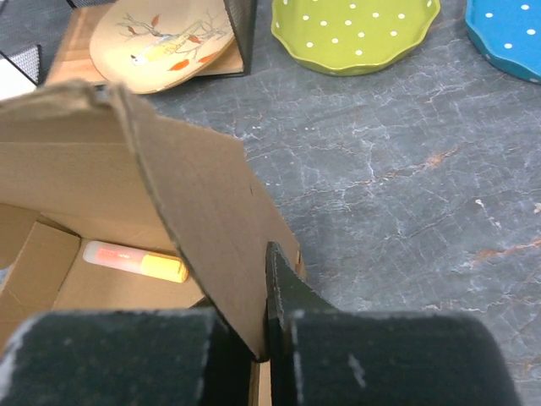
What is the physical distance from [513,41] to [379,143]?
0.18 m

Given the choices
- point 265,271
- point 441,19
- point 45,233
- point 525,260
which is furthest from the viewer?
point 441,19

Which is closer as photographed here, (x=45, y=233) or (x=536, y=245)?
(x=536, y=245)

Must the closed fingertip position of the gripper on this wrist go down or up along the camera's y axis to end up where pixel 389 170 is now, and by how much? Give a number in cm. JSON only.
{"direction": "up", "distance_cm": 5.4}

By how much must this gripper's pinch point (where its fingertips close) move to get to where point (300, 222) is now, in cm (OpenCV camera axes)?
(3.3, -0.2, 17.8)

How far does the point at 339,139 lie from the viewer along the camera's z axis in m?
0.35

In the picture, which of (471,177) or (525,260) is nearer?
(525,260)

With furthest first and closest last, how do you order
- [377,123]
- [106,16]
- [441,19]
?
[106,16]
[441,19]
[377,123]

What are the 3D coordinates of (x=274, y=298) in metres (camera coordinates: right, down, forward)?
(0.001, 0.024, 0.085)

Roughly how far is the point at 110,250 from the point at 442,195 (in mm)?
327

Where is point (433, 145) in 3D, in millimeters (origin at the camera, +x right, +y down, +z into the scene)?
(166, -58, 332)

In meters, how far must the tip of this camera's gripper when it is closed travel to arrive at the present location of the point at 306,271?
0.17

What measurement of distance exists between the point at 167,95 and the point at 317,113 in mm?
195

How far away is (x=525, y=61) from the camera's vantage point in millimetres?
336

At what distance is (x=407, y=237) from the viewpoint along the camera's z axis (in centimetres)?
30.3

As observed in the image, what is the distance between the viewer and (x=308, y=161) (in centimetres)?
35.1

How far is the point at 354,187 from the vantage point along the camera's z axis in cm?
33.0

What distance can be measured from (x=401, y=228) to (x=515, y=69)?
204 mm

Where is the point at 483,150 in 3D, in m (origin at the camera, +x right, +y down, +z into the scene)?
(0.211, -0.053, 0.320)

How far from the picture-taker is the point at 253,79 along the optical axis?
1.334 feet

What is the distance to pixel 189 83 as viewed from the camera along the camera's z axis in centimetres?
42.3

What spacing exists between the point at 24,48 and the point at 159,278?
46.6 cm

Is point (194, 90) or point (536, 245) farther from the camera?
point (194, 90)

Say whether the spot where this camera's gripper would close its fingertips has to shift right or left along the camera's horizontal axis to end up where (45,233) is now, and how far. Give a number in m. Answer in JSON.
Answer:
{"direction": "left", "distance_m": 0.205}

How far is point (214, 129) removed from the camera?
389 mm

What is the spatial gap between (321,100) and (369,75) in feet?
0.21

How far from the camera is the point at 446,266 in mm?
288
